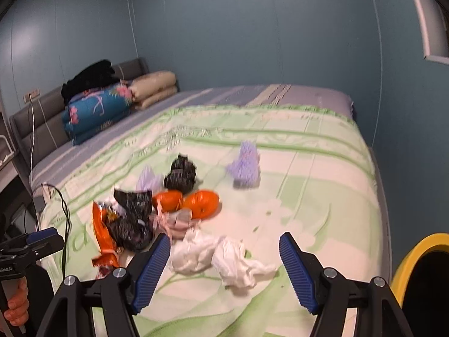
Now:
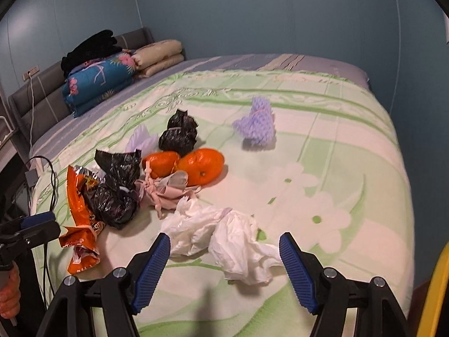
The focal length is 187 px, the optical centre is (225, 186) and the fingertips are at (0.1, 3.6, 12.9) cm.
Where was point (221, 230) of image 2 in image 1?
[219, 251]
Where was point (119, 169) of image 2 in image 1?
[136, 206]
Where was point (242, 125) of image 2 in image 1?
[233, 169]
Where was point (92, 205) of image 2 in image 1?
[114, 234]
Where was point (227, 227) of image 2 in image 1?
[223, 248]
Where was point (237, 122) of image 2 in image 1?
[228, 166]
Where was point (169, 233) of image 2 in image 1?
[181, 254]
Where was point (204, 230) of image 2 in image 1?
[207, 251]
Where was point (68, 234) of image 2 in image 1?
[98, 257]
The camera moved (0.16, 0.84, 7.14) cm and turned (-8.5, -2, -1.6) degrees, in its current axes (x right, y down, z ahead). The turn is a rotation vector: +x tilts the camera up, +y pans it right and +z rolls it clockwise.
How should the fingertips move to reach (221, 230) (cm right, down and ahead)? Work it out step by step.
Same point in image 1: (219, 251)
Lens distortion: small
Without the rotation = (219, 251) rotated by (8.5, 2, 1.6) degrees = (224, 221)
Shift in y = 221 - 230 = -9 px, too small to triangulate
Depth by eye ≈ 13.8 cm
Right of the camera ≈ -0.3 cm
Down from the camera ≈ 3.4 cm
Offset = (right, down, depth) - fingertips = (-0.3, 3.4, 13.8) - (0.1, 3.6, 12.9) = (-0.4, -0.2, 0.9) cm
Between the fingers? maybe
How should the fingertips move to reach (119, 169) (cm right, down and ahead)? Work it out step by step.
Same point in image 1: (136, 206)
Lens distortion: too large to triangulate
Depth by eye ≈ 22.4 cm
Right of the camera ≈ -14.3 cm
Down from the camera ≈ -2.2 cm
Offset = (right, down, depth) - fingertips = (-14.3, -2.2, 22.4) - (0.1, 3.6, 12.9) = (-14.4, -5.8, 9.5) cm
Between the fingers? no
